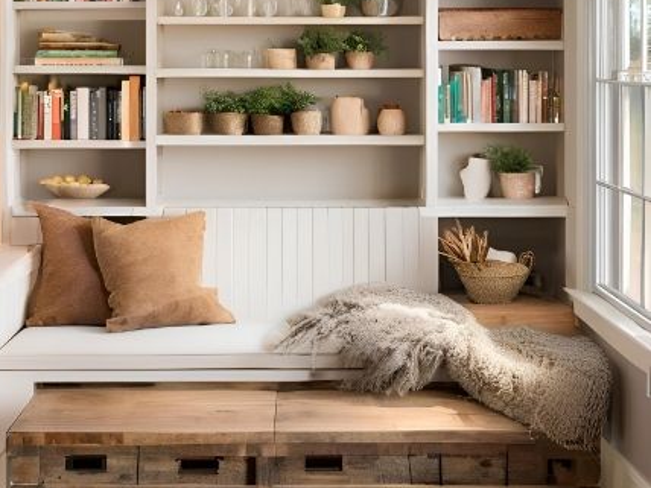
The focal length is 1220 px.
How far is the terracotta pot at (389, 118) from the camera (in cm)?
476.2
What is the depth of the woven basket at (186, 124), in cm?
474.2
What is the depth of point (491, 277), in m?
4.539
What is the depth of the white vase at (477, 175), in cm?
480.9
